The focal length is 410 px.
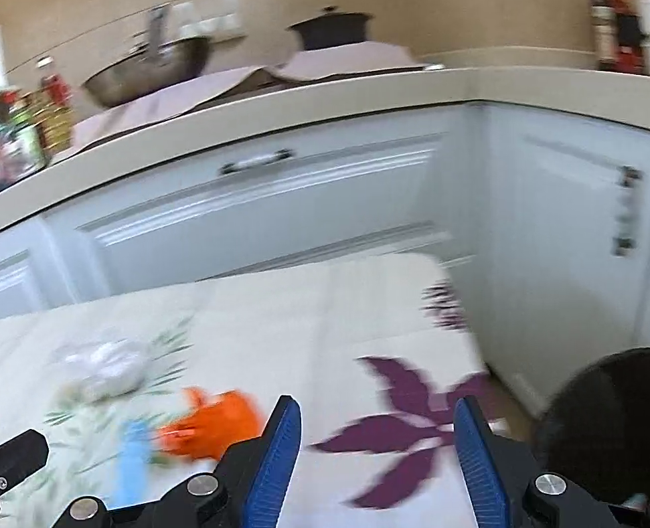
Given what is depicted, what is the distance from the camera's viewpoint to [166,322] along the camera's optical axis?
384 millimetres

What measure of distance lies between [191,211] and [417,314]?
47.8 centimetres

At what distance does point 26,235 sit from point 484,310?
958 mm

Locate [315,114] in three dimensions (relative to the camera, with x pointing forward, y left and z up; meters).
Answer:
(0.631, 0.019, 0.238)

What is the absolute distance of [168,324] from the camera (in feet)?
1.25

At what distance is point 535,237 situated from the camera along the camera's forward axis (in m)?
0.64

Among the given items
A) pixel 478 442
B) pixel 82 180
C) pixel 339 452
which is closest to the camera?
pixel 478 442

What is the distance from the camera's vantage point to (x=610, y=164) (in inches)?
16.85

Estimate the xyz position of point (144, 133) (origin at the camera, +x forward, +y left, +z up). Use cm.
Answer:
(58.3, 28.5, 20.7)

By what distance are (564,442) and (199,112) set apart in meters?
0.63

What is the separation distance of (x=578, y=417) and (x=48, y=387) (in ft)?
1.59

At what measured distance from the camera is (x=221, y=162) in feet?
2.11

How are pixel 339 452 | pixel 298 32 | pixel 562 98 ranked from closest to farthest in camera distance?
pixel 339 452 → pixel 562 98 → pixel 298 32

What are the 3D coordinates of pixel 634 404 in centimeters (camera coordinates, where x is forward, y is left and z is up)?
(29.7, -29.5, -13.0)

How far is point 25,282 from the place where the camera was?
0.62 metres

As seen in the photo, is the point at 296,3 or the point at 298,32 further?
the point at 296,3

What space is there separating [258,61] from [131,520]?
1198 millimetres

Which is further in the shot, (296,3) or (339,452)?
(296,3)

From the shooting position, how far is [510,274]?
0.75 meters

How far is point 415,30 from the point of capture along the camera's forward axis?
107.6 centimetres

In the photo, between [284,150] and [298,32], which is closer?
[284,150]

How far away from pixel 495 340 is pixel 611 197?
0.52 m

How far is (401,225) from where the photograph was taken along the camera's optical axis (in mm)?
759
